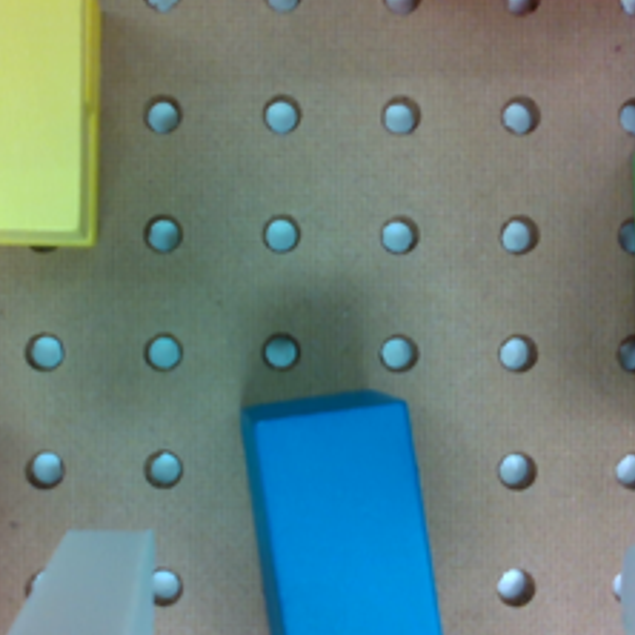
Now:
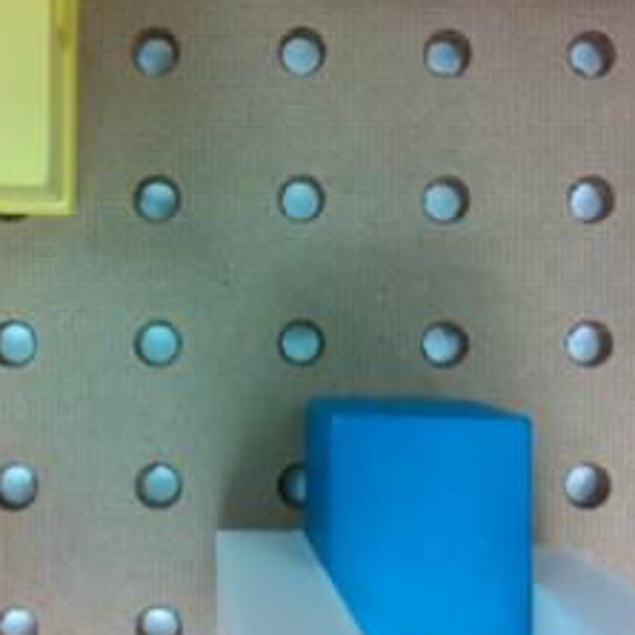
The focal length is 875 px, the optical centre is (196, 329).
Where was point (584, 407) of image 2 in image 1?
[514, 406]
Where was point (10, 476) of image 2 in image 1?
[41, 461]
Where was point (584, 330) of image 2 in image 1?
[514, 342]
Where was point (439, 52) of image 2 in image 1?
[394, 115]
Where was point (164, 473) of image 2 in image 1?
[168, 459]
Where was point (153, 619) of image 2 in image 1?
[158, 579]
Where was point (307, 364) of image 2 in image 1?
[286, 370]
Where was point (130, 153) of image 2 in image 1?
[141, 196]
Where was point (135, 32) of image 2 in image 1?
[146, 99]
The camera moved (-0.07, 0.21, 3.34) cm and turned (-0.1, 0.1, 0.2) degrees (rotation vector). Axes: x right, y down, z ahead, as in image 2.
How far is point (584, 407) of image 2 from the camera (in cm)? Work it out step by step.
In image 1: (514, 406)
Lens distortion: small
Without the rotation = (514, 406) rotated by (0.1, -0.1, -0.2) degrees = (512, 403)
Parallax in x = 512 − 584 = -72 px
Pixels from centre = 512 − 196 = 316 px
Depth = (focal length × move right − pixels from centre × move ahead) ÷ parallax = (875 × (-0.07) − 316 × 3.34) ÷ (-72) = (-61.25 − 1055.44) ÷ (-72) = -1116.69 ÷ (-72) = 15.5 cm
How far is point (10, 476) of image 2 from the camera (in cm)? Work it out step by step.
In image 1: (41, 461)
Lens distortion: small
Without the rotation = (41, 461) rotated by (0.1, -0.1, -0.2) degrees = (40, 460)
Parallax in x = 40 − 10 = 30 px
Pixels from centre = 40 − 196 = -156 px
Depth = (focal length × move right − pixels from centre × move ahead) ÷ parallax = (875 × (-0.07) − (-156) × 3.34) ÷ 30 = (-61.25 − (-521.04)) ÷ 30 = 459.79 ÷ 30 = 15.3 cm
